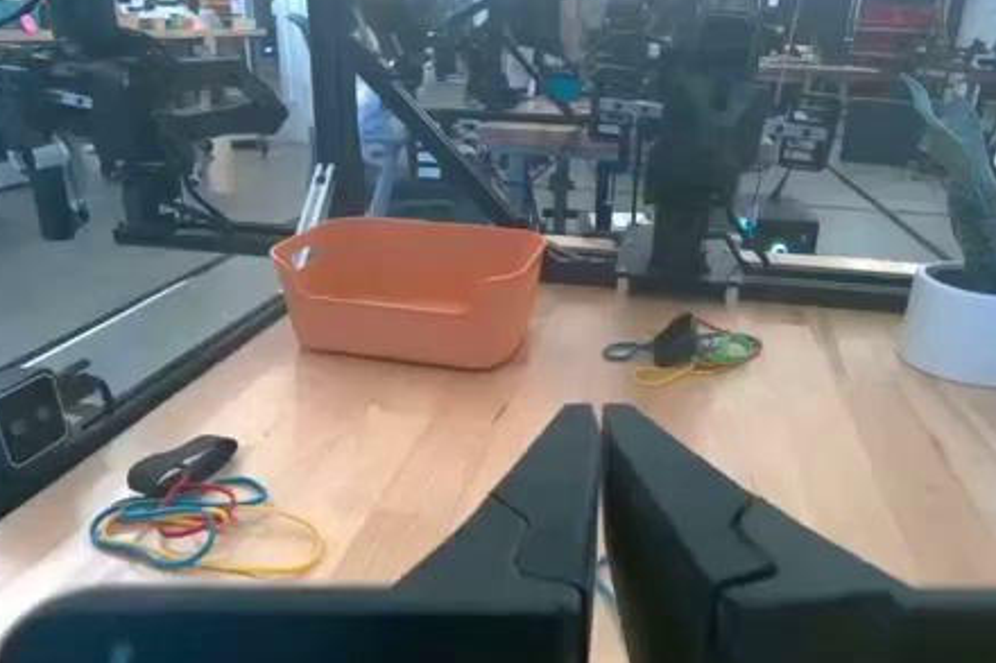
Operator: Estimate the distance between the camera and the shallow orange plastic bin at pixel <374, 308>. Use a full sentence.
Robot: The shallow orange plastic bin at pixel <374, 308> is at a depth of 54.9 cm.
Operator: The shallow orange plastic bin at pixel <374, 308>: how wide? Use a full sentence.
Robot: For the shallow orange plastic bin at pixel <374, 308>, the width is 19.3 cm.
